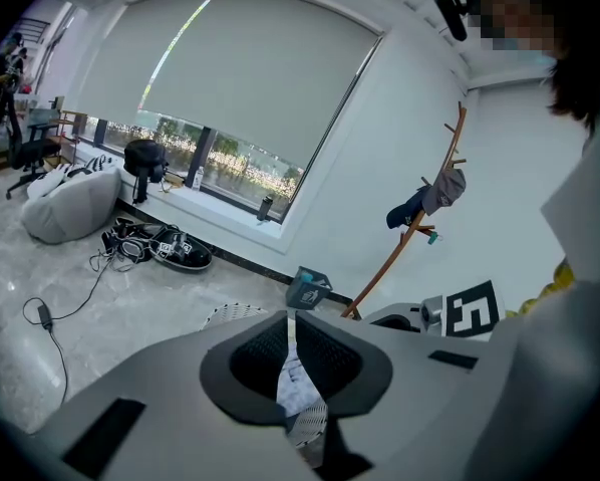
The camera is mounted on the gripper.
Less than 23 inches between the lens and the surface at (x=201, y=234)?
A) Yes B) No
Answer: B)
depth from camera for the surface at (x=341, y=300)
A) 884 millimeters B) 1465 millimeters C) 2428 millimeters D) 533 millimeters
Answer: B)
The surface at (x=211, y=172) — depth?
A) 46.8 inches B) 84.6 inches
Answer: A)
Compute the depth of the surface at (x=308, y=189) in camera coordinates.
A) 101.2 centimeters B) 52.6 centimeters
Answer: A)
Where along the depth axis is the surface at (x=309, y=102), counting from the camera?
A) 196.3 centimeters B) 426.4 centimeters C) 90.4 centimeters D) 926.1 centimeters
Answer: C)
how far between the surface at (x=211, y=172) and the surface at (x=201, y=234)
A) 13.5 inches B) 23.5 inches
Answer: B)
